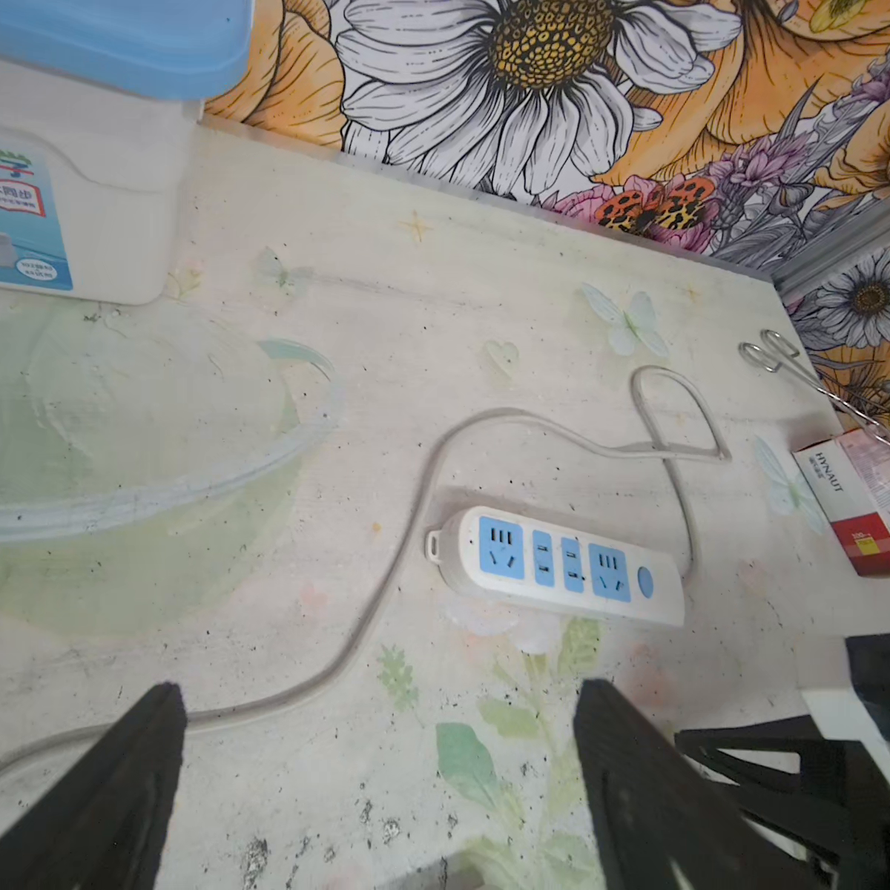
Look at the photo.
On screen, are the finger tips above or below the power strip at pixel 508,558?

below

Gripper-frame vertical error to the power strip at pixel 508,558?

down by 12.8 centimeters

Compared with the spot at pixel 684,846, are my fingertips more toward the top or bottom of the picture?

top

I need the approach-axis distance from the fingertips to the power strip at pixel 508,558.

19.3 centimeters

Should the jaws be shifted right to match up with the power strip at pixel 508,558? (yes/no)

yes

